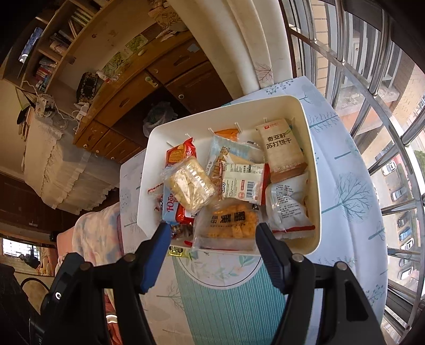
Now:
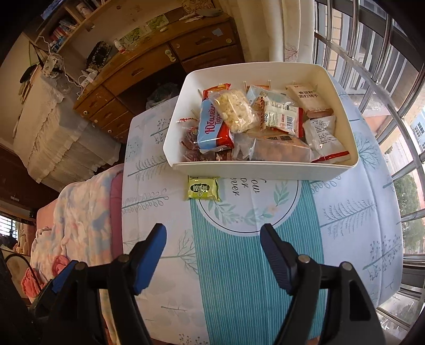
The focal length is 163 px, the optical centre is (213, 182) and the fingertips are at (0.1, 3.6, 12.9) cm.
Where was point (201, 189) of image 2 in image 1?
[176, 250]
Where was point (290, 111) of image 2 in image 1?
[253, 174]
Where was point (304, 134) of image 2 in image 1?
[265, 204]
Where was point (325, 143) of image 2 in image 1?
[286, 217]
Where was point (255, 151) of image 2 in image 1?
[206, 237]
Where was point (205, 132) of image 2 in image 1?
[167, 209]
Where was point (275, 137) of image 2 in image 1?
[229, 214]
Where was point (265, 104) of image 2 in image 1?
[223, 169]
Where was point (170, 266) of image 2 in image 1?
[164, 303]
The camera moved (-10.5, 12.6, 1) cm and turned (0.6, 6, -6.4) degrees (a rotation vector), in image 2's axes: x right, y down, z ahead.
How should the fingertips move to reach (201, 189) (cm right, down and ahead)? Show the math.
Same point in image 1: (176, 250)
Lens distortion: too large to triangulate
Depth by eye ~ 30.5 cm
Right of the camera = (x - centre x) * depth / focal length = (201 - 213) * 30.5 / 163 = -2.2 cm
Down from the camera = (y - centre y) * depth / focal length = (189 - 182) * 30.5 / 163 = 1.3 cm
From the fingertips = (right, down, depth) - fingertips = (-2.2, 1.3, 30.5) - (0.1, 3.6, 12.9) = (-2.3, -2.3, 17.6) cm
Would closing now pinch that exact spot? no
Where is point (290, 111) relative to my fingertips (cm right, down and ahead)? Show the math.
Same point in image 1: (253, 174)
Lens distortion: too large to triangulate
Depth by eye ~ 25.6 cm
Right of the camera ~ 14.4 cm
Down from the camera ~ -13.2 cm
From the fingertips = (right, down, depth) - fingertips = (14.4, -13.2, 25.6) - (0.1, 3.6, 12.9) = (14.3, -16.8, 12.7) cm
Would closing now pinch that exact spot? no
